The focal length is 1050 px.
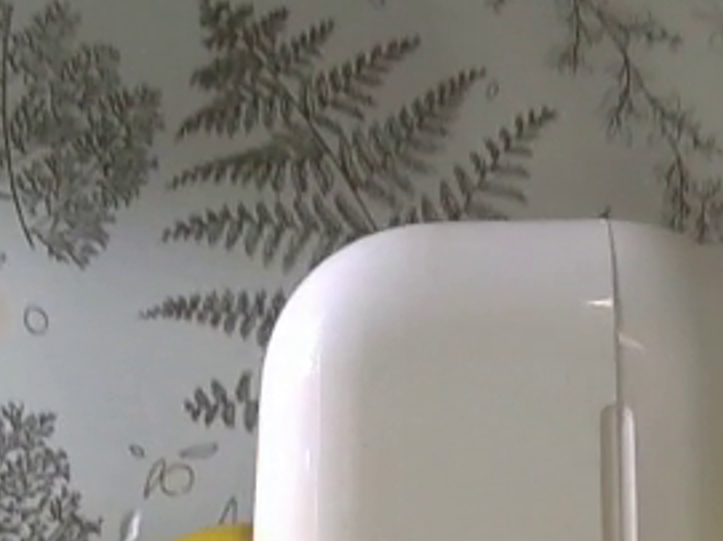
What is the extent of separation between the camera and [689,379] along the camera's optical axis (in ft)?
0.26

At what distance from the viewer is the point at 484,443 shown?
0.08 meters

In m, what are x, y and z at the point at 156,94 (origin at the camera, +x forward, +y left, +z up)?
(0.247, 0.047, 0.041)

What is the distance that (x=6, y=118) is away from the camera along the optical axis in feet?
0.80

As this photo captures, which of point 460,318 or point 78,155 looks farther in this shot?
point 78,155

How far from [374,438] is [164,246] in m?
0.16

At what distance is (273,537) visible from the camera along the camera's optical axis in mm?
83

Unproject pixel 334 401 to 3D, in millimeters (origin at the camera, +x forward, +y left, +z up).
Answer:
(83, 2, -10)

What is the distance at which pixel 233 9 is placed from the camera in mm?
257

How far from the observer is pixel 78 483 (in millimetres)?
210

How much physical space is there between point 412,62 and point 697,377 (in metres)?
0.18

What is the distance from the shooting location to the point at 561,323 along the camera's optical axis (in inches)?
3.19

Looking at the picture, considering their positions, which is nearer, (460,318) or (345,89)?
(460,318)

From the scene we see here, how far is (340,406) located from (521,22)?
191mm

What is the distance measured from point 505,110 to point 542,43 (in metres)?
0.02

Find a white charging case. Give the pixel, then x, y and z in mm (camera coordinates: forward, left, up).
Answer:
(518, 515), at (77, -12, -18)

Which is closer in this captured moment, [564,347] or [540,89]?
[564,347]

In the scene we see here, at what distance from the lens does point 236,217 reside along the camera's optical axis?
9.16 inches
